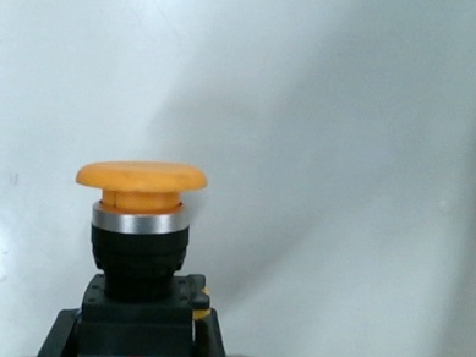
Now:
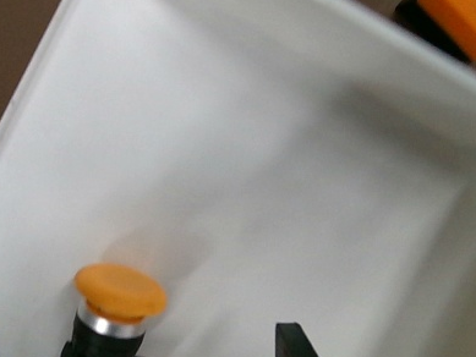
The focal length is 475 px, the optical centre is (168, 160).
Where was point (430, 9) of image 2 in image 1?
out of view
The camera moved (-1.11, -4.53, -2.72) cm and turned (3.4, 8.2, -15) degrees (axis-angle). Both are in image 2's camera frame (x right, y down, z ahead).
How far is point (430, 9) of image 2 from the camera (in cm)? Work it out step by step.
In image 1: out of view, so can't triangulate
Depth by eye ≈ 39.0 cm
